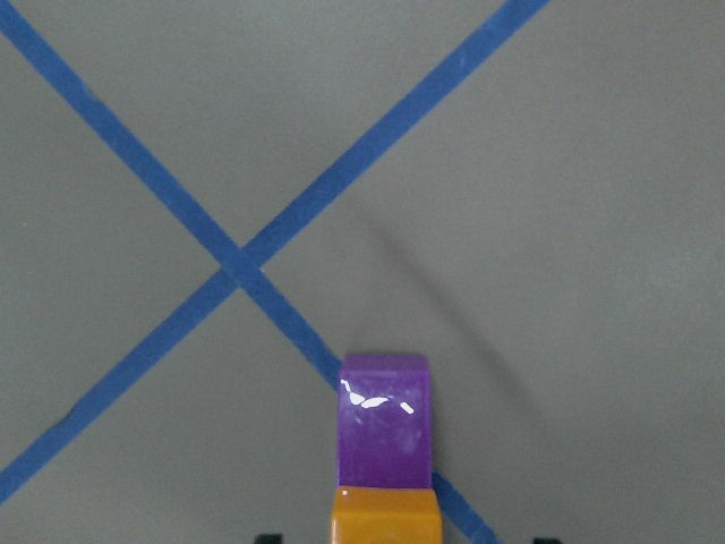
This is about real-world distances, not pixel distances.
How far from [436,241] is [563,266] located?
0.152 feet

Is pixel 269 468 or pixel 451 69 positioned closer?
pixel 451 69

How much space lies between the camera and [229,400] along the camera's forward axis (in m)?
0.203

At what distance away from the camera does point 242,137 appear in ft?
0.628

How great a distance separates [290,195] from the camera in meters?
0.192

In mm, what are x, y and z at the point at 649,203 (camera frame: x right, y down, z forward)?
(100, -23, 184)

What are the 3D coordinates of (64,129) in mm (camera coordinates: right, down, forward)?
(-113, -53, 196)

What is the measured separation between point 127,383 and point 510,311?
150 mm

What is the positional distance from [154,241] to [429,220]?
104 millimetres

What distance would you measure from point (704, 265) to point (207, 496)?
205 mm

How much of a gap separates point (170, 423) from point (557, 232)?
0.164 m

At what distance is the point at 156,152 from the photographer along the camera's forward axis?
194mm

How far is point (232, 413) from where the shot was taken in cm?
20.3

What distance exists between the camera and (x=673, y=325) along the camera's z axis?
0.187 m

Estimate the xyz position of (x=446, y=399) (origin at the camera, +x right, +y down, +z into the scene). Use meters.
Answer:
(0.031, 0.048, 0.196)

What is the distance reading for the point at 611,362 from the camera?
19.0cm

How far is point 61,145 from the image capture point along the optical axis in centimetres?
19.7

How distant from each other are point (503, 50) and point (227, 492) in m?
0.195

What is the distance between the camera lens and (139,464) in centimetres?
20.8
